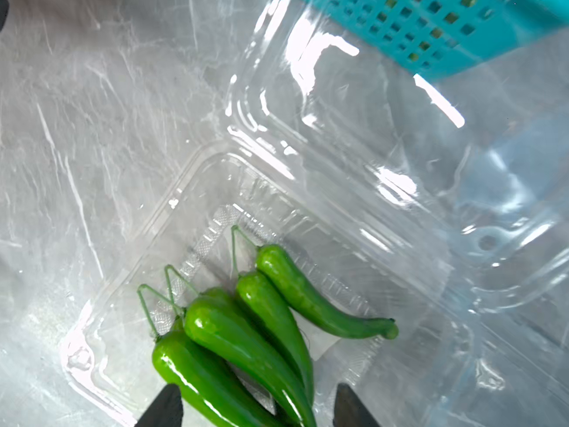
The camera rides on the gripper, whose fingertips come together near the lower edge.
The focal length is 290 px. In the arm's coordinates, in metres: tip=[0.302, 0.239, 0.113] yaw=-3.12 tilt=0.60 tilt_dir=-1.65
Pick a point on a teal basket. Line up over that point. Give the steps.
Teal basket: pixel (444, 23)
Where the gripper would land: (249, 350)
Gap right in the image ≈ 0.112 m
Gap up in the image ≈ 0.175 m
Image right, in the arm's axes = (cos(yaw), sin(yaw)) = (cos(-3.12), sin(-3.12)) = (-1.000, -0.022)
Image up, in the arm's axes = (-sin(yaw), cos(yaw)) = (0.022, -1.000)
Move = gap right × image right + gap up × image up = 0.112 × (-1.000, -0.022) + 0.175 × (0.022, -1.000) = (-0.108, -0.177) m
Goal = tip + move = (0.302, 0.239) + (-0.108, -0.177) = (0.194, 0.062) m
Length of the move = √((-0.108)² + (-0.177)²) = 0.207 m
Lined up to begin with (within 0.02 m)? 0.207 ≥ 0.02, so no
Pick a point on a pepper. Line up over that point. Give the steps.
Pepper: pixel (257, 292)
Where the gripper would land: (249, 350)
Gap right in the image ≈ 0.006 m
Gap up in the image ≈ 0.028 m
Image right, in the arm's axes = (cos(yaw), sin(yaw)) = (cos(-3.12), sin(-3.12)) = (-1.000, -0.022)
Image up, in the arm's axes = (-sin(yaw), cos(yaw)) = (0.022, -1.000)
Move = gap right × image right + gap up × image up = 0.006 × (-1.000, -0.022) + 0.028 × (0.022, -1.000) = (-0.005, -0.028) m
Goal = tip + move = (0.302, 0.239) + (-0.005, -0.028) = (0.297, 0.211) m
Length of the move = √((-0.005)² + (-0.028)²) = 0.028 m
Lined up to begin with (within 0.02 m)? 0.028 ≥ 0.02, so no
